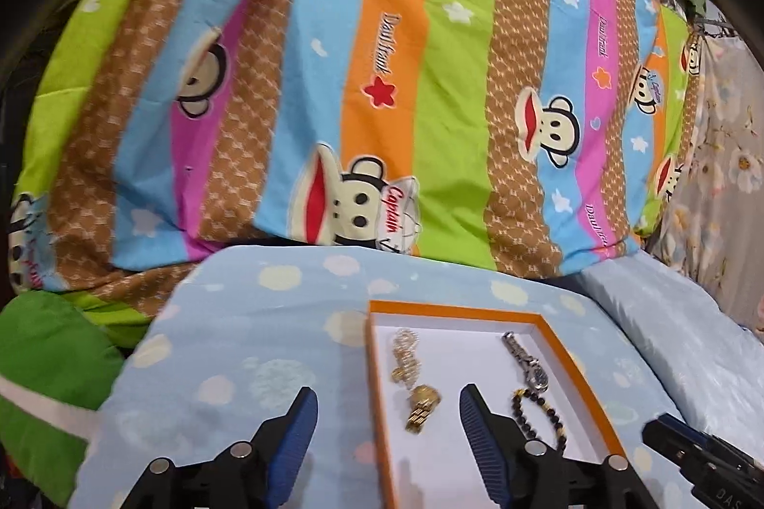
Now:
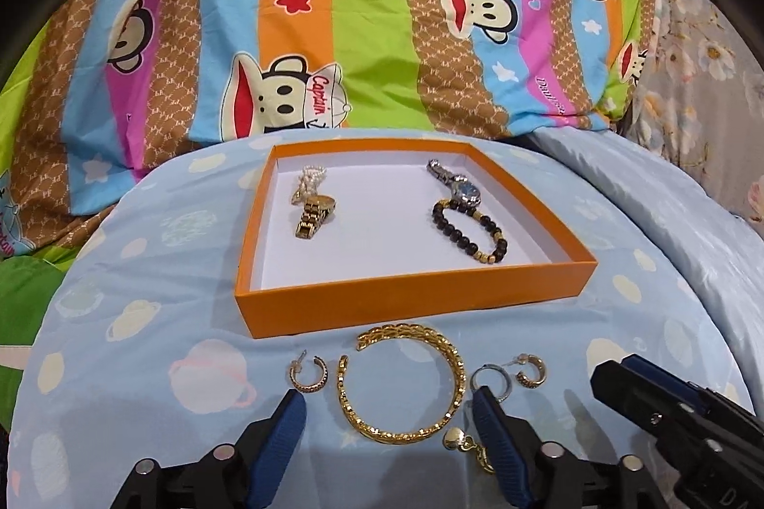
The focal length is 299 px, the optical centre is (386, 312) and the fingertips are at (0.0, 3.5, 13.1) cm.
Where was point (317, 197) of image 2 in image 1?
[426, 391]
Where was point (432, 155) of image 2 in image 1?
[508, 325]
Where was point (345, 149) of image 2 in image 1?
[435, 314]
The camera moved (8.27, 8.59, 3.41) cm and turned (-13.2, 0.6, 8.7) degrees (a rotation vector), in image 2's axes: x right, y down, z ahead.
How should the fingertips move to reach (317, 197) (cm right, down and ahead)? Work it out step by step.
Match in image 1: (426, 391)
Lens distortion: too large to triangulate
Depth by eye: about 20.2 cm
Right of the camera: about -5.0 cm
Down from the camera: about -8.3 cm
From the fingertips = (right, down, depth) - fingertips = (-5.0, -8.3, 20.2) - (0.0, 3.5, 13.1) = (-5.0, -11.8, 7.1) cm
Between the fingers? no
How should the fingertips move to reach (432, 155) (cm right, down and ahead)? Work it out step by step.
Match in image 1: (508, 325)
Lens distortion: too large to triangulate
Depth by eye: about 28.2 cm
Right of the camera: about 4.9 cm
Down from the camera: about -16.6 cm
From the fingertips = (right, down, depth) - fingertips = (4.9, -16.6, 28.2) - (0.0, 3.5, 13.1) = (4.9, -20.1, 15.1) cm
Between the fingers? no
